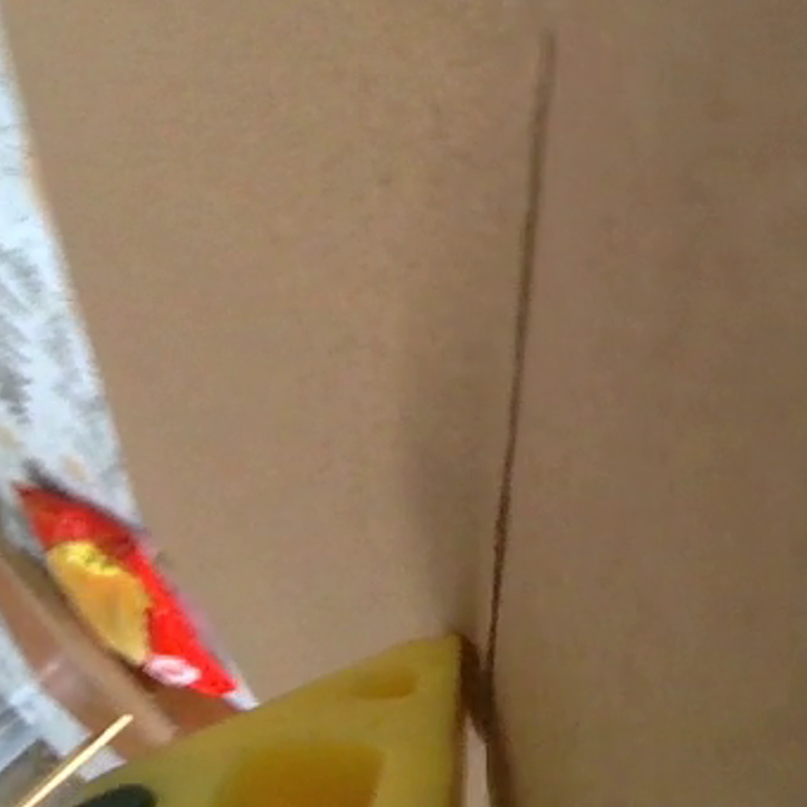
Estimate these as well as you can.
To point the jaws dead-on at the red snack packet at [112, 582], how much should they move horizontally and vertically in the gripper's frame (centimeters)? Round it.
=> 15 cm left, 18 cm down
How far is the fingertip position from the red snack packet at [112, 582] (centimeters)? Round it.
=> 33 cm
